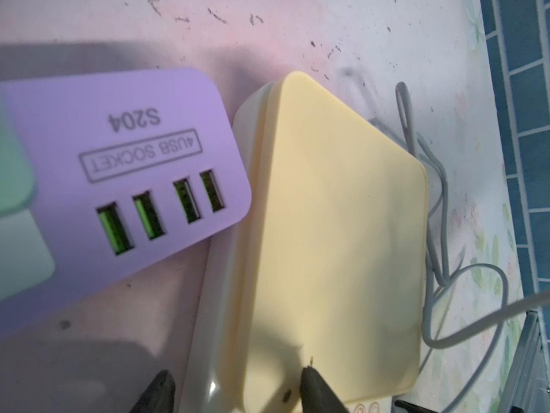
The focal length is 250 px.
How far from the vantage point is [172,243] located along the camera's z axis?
7.2 cm

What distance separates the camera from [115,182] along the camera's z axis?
65 millimetres

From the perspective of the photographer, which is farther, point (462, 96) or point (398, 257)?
point (462, 96)

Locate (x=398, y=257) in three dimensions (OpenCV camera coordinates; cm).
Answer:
(6.9, 2.8, 15.4)

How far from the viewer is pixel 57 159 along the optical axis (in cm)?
5.7

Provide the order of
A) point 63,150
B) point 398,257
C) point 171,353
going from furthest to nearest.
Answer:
point 398,257
point 171,353
point 63,150

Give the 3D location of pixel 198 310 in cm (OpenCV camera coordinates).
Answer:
(-3.2, 4.1, 9.9)

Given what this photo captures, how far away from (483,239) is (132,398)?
1.403 feet

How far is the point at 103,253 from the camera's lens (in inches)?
2.36

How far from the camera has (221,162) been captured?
8.6 centimetres

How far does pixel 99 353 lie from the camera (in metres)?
0.08

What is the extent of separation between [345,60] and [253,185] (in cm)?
14.0

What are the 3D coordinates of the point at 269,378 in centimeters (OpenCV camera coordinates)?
(-0.2, 5.7, 8.6)

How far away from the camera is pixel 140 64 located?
0.10m

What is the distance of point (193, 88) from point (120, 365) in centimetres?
9.5

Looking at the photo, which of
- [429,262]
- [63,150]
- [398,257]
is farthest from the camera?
[429,262]

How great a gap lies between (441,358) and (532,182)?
1.262 ft

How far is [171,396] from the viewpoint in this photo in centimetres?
7.8

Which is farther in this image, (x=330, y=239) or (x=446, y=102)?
(x=446, y=102)

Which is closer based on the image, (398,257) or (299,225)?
(299,225)

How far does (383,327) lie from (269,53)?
0.15 m

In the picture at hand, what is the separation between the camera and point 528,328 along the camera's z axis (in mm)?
507

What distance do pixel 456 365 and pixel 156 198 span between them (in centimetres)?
35.0
